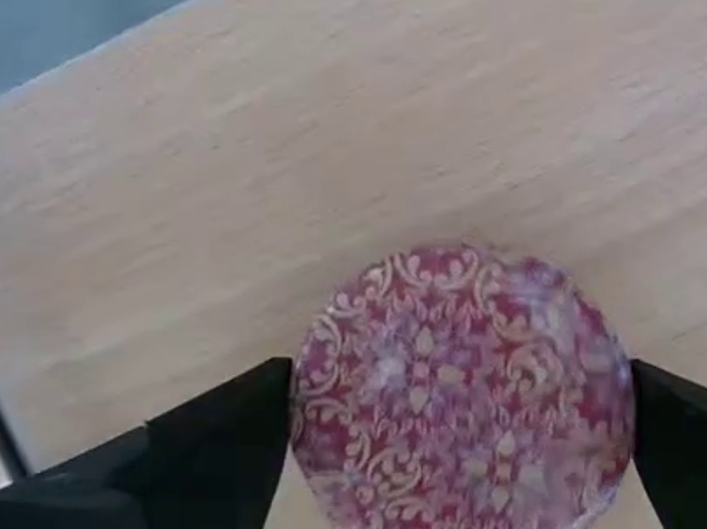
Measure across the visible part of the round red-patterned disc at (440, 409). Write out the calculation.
Real size ~ 5.2 cm
Opposite edges: (295, 385), (633, 442)
Size in the image = sqrt((633 - 295)**2 + (442 - 385)**2) = 343 px
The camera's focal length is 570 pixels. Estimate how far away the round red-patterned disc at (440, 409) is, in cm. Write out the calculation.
Distance from the camera = focal length * real size / size in the image = 570 * 5.2 / 343 = 8.6 cm
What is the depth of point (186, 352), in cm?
13.3
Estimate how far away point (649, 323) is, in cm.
12.5
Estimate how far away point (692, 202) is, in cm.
12.3
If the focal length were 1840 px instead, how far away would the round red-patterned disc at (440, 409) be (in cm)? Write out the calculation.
Distance from the camera = focal length * real size / size in the image = 1840 * 5.2 / 343 = 27.9 cm
